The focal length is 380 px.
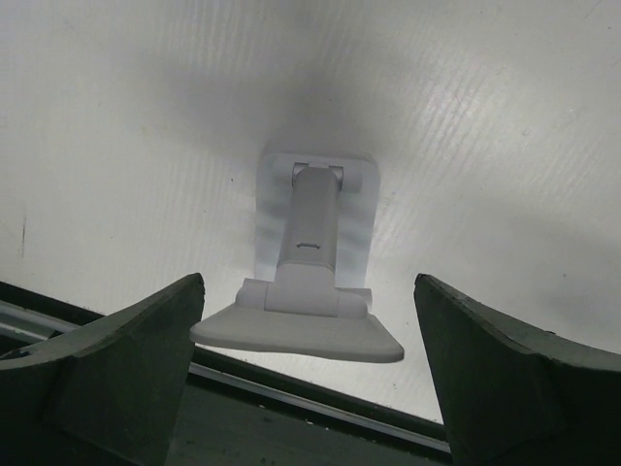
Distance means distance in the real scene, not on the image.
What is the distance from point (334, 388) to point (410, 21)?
236 mm

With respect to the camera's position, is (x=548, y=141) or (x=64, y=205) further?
(x=64, y=205)

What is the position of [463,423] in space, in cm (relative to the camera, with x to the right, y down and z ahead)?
(4.1, 5.0, 10.2)

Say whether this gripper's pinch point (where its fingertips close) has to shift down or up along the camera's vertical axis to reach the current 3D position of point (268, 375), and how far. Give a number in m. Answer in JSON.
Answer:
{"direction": "down", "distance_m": 0.083}

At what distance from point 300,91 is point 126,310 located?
0.131m

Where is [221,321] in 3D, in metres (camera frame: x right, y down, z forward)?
(-0.027, 0.025, 0.114)

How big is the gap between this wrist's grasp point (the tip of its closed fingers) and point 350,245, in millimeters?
79

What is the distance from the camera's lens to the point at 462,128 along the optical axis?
0.188m

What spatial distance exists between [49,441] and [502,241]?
0.707ft

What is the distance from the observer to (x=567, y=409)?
0.060m

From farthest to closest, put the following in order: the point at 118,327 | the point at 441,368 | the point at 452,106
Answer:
the point at 452,106
the point at 441,368
the point at 118,327

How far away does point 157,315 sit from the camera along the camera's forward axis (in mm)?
106

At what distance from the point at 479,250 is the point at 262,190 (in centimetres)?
12.9

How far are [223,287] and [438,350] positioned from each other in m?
0.158

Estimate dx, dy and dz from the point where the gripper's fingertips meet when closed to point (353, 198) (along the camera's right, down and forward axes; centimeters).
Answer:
(2.4, -3.9, 6.1)

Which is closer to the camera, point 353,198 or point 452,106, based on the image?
point 452,106

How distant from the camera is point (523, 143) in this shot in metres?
0.189

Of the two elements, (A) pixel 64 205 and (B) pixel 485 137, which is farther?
(A) pixel 64 205

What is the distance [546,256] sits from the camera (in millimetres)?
216

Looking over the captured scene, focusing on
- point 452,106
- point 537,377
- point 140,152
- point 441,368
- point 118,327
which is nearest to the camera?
point 537,377

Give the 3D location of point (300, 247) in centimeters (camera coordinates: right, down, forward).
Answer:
(-0.5, 0.3, 14.4)

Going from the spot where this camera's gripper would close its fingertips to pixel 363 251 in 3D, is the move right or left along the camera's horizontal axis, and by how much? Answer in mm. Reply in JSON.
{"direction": "right", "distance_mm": 32}

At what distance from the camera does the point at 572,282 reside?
0.727 ft

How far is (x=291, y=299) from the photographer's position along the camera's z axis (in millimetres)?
125

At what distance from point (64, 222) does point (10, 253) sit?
0.172 ft

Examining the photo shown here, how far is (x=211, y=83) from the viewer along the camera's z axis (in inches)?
7.43

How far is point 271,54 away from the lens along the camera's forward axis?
0.180 metres
